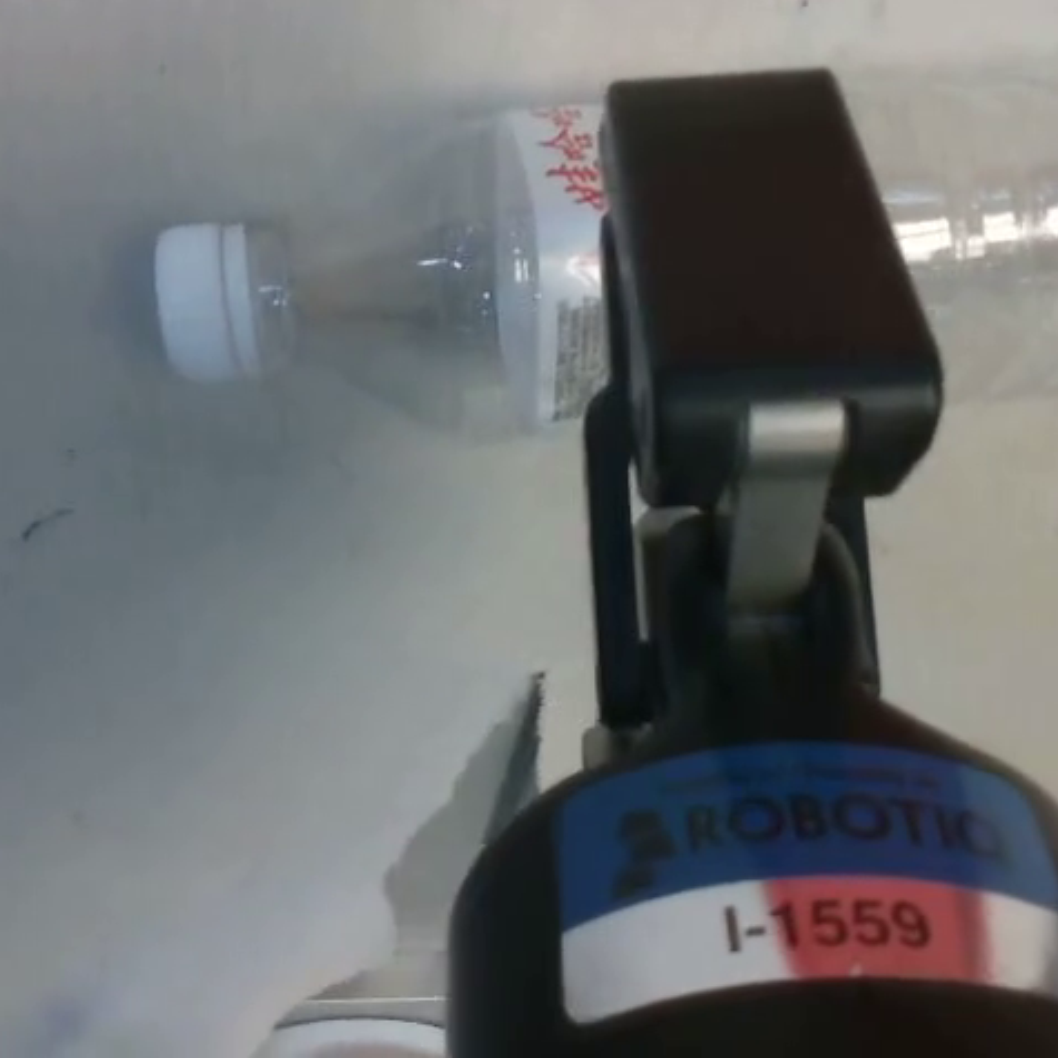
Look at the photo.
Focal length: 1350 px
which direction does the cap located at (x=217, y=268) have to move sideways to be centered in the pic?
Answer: right
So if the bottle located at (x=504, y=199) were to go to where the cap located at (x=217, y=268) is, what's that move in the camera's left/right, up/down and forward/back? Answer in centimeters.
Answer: left by 5.7; down by 1.2; forward by 0.6
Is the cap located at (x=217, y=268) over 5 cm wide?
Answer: no
